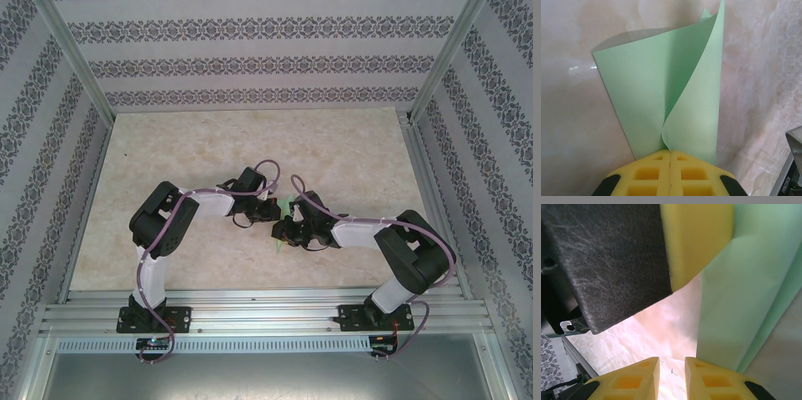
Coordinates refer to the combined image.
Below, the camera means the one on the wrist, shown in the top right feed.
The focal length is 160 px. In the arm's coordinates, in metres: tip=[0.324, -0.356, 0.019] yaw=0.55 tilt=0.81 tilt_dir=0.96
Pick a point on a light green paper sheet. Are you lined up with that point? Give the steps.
Light green paper sheet: at (655, 90)
Spot straight below the gripper: (667, 156)
Error right in the picture ≈ -0.010 m
Error up in the picture ≈ 0.040 m
Picture right, in the arm's axes = (cos(yaw), sin(yaw)) = (cos(0.55), sin(0.55)) = (0.853, 0.523)
Picture up, in the arm's axes = (-sin(yaw), cos(yaw)) = (-0.523, 0.853)
Move = error right × picture right + error up × picture up = -0.010 × (0.853, 0.523) + 0.040 × (-0.523, 0.853) = (-0.029, 0.029) m
Goal = tip + move = (0.324, -0.356) + (-0.029, 0.029) = (0.295, -0.327) m
Length of the move = √((-0.029)² + 0.029²) = 0.041 m
Lined up (within 0.02 m)? 0.041 ≥ 0.02, so no
